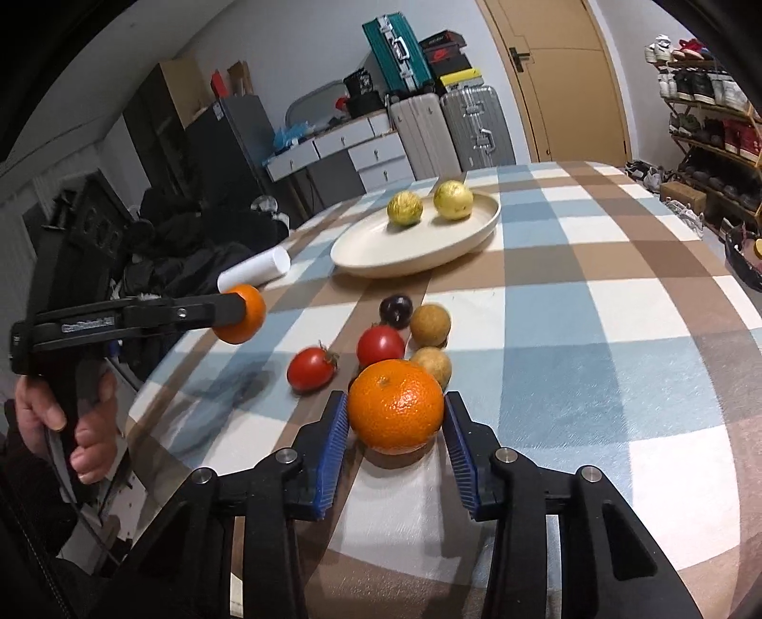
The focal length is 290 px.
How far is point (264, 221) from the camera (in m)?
0.853
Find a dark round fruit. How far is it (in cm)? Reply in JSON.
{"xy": [395, 310], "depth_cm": 20.8}
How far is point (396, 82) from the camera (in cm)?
130.0
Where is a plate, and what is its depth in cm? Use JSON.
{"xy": [374, 248], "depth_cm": 34.9}
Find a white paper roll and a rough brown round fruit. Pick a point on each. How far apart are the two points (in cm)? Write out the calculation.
White paper roll: pixel (268, 265), depth: about 38.8 cm
Rough brown round fruit: pixel (429, 323), depth: about 17.5 cm
Gap in the image plane: about 22.2 cm
Depth gap = 38.8 - 17.5 = 21.3 cm
Straight-line distance = sqrt(gap in the image plane^2 + depth gap^2) = sqrt(22.2^2 + 21.3^2) = 30.8 cm
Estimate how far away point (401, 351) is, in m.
0.174
